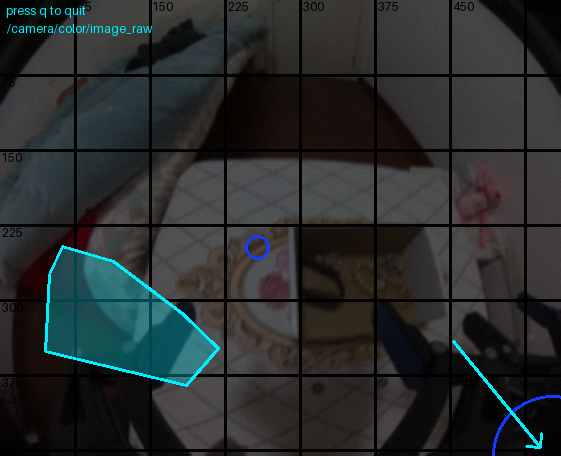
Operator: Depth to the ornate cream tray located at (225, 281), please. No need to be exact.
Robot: about 27 cm
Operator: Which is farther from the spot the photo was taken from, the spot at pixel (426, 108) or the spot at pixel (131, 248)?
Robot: the spot at pixel (426, 108)
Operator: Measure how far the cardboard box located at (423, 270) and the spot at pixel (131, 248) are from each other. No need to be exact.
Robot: about 44 cm
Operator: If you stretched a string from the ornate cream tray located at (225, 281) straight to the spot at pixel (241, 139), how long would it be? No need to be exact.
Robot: about 106 cm
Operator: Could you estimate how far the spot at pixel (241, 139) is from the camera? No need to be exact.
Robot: about 112 cm
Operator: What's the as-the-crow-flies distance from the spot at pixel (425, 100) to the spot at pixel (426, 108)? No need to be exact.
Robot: about 5 cm
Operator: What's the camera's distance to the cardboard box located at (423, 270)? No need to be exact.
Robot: about 23 cm
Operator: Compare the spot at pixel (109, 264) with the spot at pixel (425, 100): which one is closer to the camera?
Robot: the spot at pixel (109, 264)
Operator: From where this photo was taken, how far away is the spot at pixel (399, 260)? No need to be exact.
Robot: about 28 cm
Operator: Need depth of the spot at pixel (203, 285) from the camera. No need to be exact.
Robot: about 27 cm
